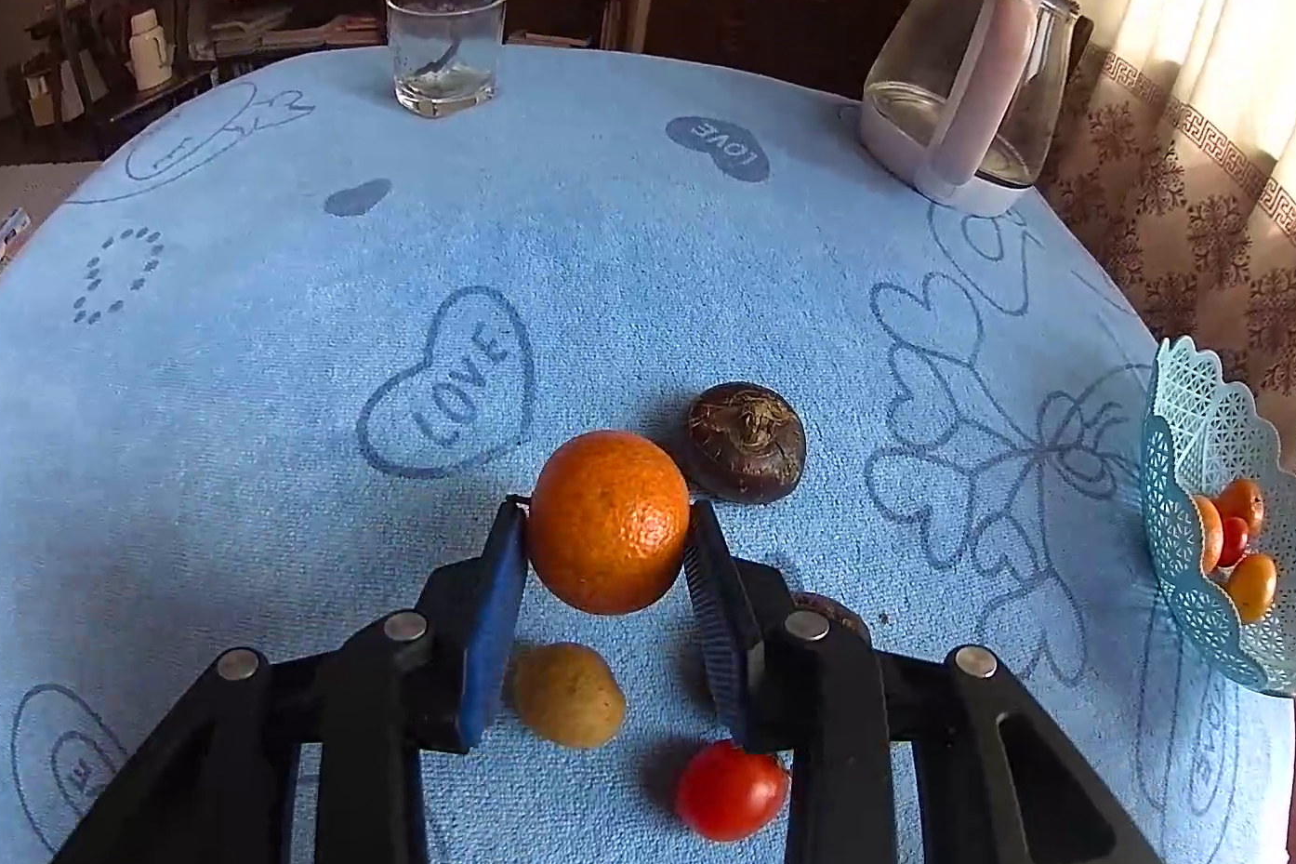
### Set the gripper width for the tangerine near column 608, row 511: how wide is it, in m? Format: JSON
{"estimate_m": 0.031}

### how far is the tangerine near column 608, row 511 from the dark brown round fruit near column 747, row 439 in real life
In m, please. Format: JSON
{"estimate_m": 0.076}

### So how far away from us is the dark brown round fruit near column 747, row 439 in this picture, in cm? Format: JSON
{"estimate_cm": 16.8}

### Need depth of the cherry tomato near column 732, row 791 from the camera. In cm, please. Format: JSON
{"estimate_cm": 10.2}

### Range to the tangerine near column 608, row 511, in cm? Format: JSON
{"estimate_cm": 10.5}

